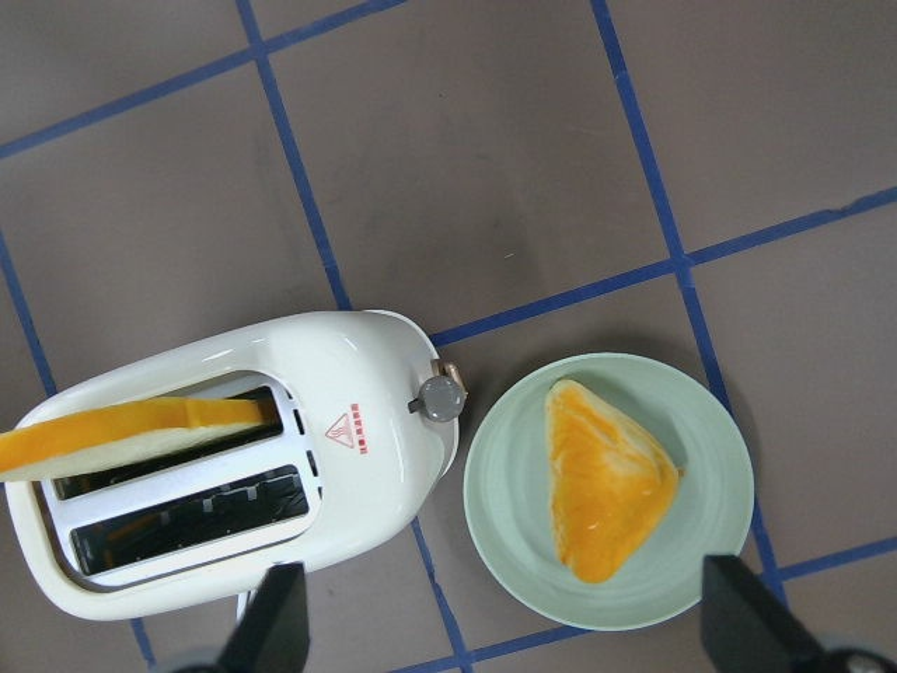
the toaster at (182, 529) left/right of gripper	left
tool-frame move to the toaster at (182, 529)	left 16.3 cm / down 6.7 cm / forward 19.7 cm
